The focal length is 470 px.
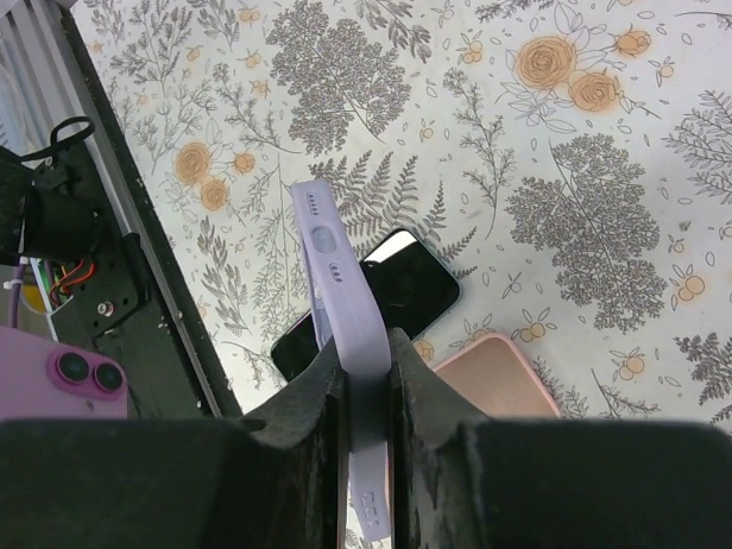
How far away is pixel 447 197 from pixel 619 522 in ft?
1.049

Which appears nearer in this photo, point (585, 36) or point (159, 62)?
point (585, 36)

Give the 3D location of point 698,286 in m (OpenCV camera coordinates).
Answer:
(0.202, 0.008, 0.277)

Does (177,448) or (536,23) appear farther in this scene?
(536,23)

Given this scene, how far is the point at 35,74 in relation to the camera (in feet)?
1.692

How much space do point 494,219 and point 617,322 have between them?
103 millimetres

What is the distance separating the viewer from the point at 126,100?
18.22 inches

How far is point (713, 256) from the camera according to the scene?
0.908 ft

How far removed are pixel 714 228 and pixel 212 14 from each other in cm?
44.6

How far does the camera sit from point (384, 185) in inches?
14.03

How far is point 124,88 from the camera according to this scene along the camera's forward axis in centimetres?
46.6

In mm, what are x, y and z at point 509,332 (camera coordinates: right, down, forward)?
(97, 39, 312)

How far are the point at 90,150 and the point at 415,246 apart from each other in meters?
0.352

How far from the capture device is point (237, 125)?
16.19 inches

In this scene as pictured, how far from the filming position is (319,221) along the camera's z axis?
12.9cm

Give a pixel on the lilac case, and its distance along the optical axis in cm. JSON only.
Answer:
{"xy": [339, 276], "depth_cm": 11.6}

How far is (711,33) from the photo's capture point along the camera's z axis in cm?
29.2

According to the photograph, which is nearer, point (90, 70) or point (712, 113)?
point (712, 113)
